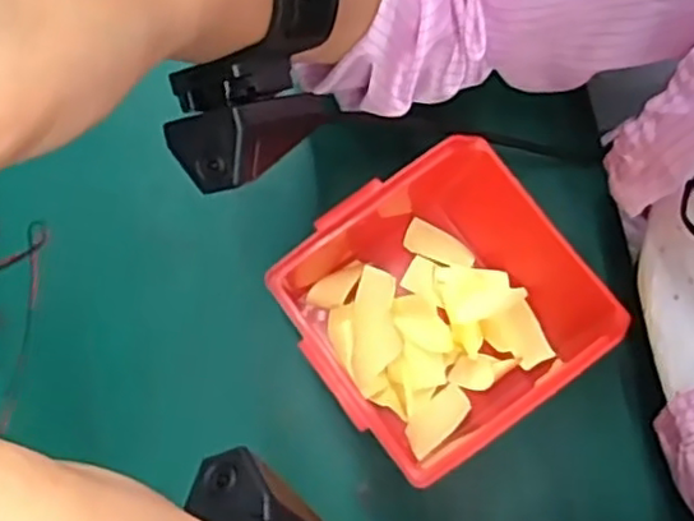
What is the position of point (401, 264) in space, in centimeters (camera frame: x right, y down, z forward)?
(3.0, 0.2, 42.8)

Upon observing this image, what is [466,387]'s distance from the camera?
40.9cm

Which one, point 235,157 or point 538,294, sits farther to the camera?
point 538,294

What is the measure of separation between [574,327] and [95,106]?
0.282 m

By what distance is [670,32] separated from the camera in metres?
0.305

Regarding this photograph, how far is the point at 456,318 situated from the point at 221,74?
184 mm

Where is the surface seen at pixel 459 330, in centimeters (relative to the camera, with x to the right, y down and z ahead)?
(5.8, 3.6, 40.2)

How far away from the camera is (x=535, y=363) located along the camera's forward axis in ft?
1.345

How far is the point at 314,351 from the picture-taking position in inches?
13.94

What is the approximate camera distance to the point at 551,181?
0.441 meters

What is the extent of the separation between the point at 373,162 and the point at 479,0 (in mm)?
120

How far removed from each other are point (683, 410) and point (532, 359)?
0.103 meters

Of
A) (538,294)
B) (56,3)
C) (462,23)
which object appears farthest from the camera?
(538,294)

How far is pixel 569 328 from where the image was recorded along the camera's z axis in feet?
1.322

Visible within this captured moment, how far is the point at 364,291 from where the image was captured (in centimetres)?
41.0

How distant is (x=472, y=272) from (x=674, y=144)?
14.1 cm

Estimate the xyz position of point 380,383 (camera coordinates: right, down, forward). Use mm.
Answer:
(17, 63, 404)

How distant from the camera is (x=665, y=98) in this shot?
0.957 feet

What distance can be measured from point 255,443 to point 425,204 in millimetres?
158

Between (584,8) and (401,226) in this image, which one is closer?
(584,8)

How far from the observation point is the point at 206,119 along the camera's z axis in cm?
28.8

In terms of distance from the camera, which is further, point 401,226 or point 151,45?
point 401,226

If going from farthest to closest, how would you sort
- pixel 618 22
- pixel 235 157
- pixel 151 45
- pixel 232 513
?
1. pixel 618 22
2. pixel 235 157
3. pixel 232 513
4. pixel 151 45
